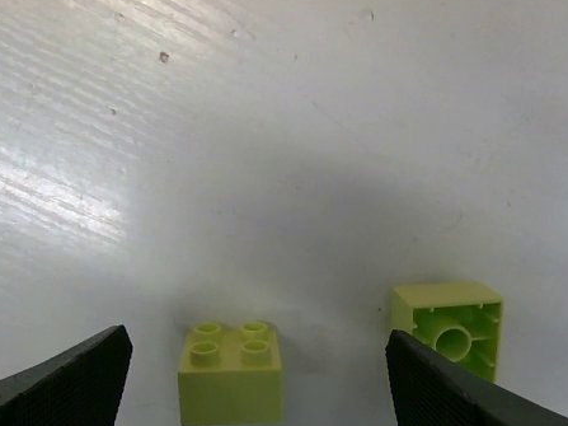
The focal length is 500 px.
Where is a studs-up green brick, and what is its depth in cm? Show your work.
Pixel: (230, 375)
Endpoints: (178, 375), (282, 372)
Span in pixels = sqrt((282 - 178)^2 + (375 - 372)^2) = 104 px
Physical span ≈ 3.2 cm
Distance = focal length * physical span / span in pixels = 500 * 3.2 / 104 = 15.4 cm
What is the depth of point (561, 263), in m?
0.18
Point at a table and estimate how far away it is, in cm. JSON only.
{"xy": [379, 123], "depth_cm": 16.0}
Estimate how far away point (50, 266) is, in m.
0.17
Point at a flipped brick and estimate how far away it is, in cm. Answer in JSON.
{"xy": [453, 327], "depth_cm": 15.8}
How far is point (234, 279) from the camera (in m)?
0.17
